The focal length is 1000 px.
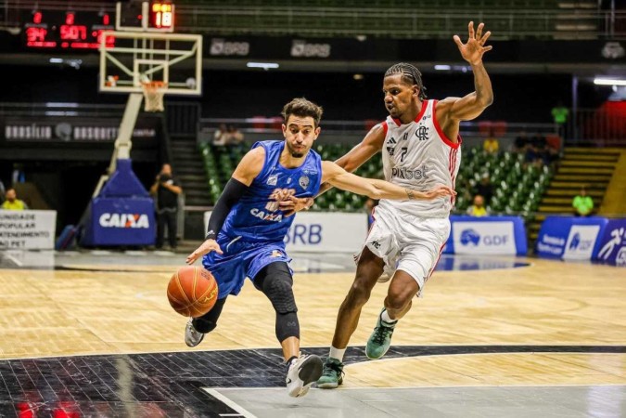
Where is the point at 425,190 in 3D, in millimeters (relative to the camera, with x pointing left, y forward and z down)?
(-823, 7348, -133)

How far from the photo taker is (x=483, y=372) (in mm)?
7805

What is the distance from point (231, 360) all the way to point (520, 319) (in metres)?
4.78

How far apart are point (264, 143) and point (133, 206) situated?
17.5 m

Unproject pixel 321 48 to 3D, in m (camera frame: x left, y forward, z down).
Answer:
(-0.27, 32.91, -5.25)

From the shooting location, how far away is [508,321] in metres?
11.5

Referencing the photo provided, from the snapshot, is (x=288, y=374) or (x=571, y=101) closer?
(x=288, y=374)

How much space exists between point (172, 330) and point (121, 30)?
1386 centimetres

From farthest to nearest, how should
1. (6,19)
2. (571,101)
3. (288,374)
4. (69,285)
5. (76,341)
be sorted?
(571,101) → (6,19) → (69,285) → (76,341) → (288,374)

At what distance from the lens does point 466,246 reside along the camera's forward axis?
2544 cm

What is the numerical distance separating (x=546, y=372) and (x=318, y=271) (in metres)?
11.2

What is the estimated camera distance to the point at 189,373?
7438mm

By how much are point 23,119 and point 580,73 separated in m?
19.2

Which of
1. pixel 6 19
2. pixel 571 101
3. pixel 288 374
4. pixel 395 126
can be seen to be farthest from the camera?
pixel 571 101

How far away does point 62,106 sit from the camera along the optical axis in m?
30.8

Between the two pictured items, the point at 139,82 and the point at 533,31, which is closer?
the point at 139,82

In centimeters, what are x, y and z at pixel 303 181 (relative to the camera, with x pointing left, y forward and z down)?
(6, 684, -19)

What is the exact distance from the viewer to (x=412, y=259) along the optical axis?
7.16 metres

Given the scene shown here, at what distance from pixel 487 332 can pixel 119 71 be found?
52.1ft

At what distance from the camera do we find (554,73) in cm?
3678

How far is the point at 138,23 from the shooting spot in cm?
2269

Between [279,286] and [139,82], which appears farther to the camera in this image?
[139,82]

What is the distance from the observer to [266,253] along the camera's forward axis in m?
6.82
